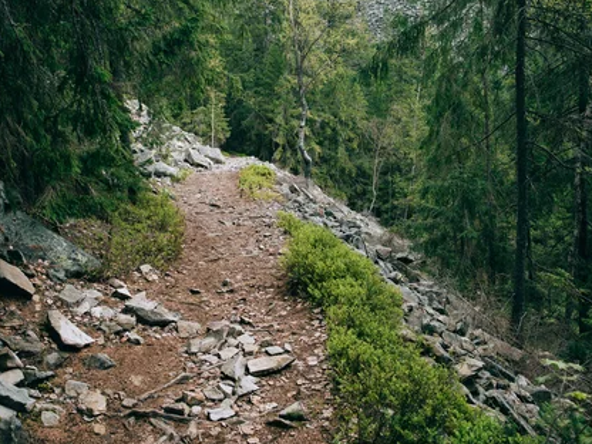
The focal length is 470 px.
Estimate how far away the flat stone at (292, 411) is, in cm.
456.6
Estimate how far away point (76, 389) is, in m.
4.84
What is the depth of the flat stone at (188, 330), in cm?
650.0
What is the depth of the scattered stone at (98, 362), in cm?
535.9
